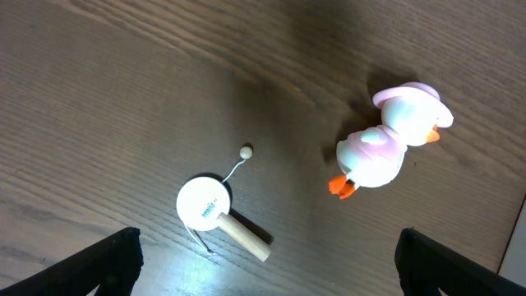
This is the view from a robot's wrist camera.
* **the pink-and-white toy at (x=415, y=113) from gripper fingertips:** 18.9 centimeters.
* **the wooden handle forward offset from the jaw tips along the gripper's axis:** 12.0 centimeters.
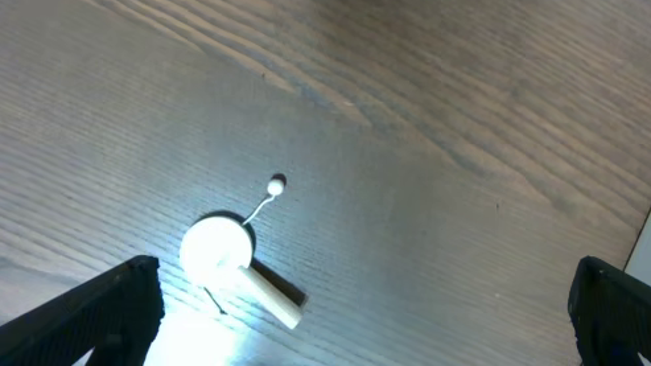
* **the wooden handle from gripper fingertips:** 23.8 centimeters.
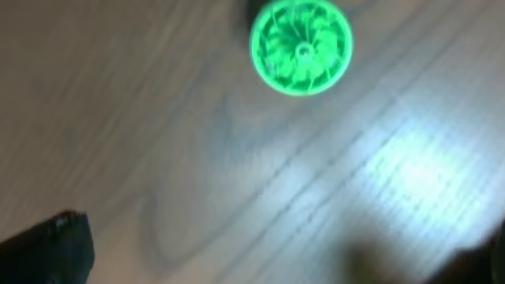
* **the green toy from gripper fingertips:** 13.4 centimeters.
